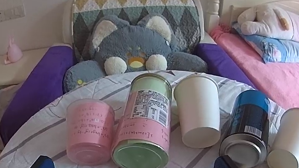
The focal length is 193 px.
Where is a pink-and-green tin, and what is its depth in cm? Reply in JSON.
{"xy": [144, 125], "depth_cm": 20.6}
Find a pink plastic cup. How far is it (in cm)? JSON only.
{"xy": [90, 135], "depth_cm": 21.4}
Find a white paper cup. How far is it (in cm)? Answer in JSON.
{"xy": [197, 111], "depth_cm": 23.7}
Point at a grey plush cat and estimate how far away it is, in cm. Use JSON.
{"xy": [133, 49], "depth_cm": 81.3}
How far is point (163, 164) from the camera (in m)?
0.211
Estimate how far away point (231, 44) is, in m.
0.915
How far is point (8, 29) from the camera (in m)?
1.054
